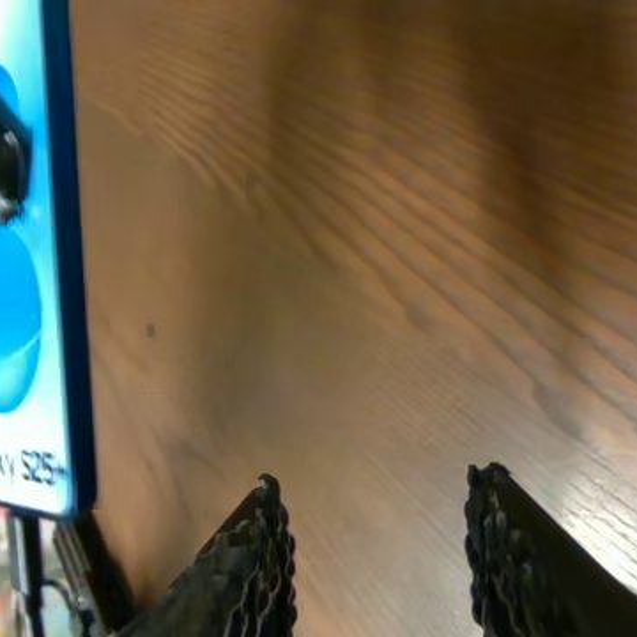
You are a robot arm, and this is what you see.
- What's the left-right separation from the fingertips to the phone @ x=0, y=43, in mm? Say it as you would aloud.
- ninety-nine millimetres to the left
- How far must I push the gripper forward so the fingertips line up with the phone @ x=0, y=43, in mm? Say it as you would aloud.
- one hundred millimetres
